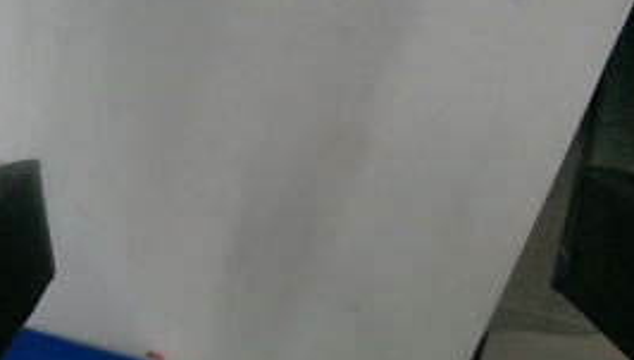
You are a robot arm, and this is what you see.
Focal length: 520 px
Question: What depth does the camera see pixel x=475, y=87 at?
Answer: 8.3 inches

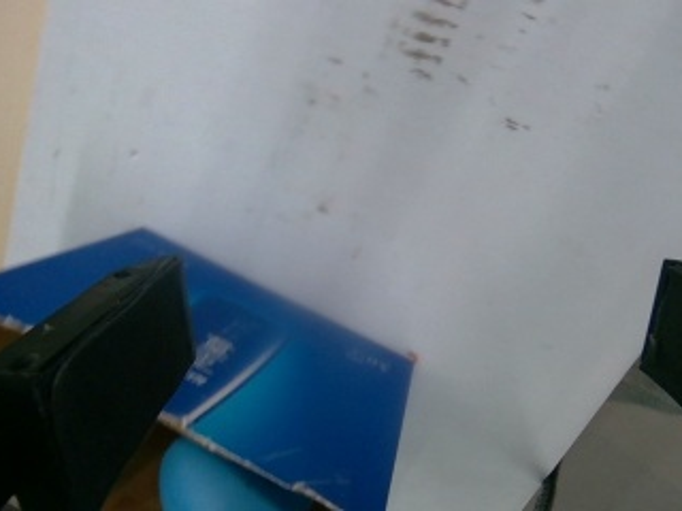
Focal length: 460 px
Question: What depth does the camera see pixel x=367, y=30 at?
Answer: 12.0 inches

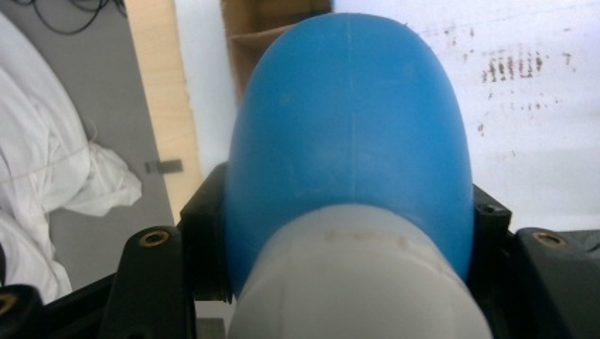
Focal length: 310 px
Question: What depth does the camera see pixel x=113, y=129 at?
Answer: 48.5 inches

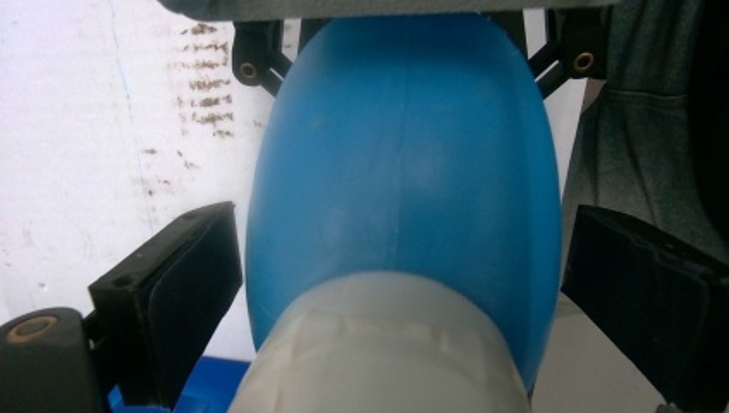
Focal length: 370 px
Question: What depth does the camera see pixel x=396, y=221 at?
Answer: 2.6 inches

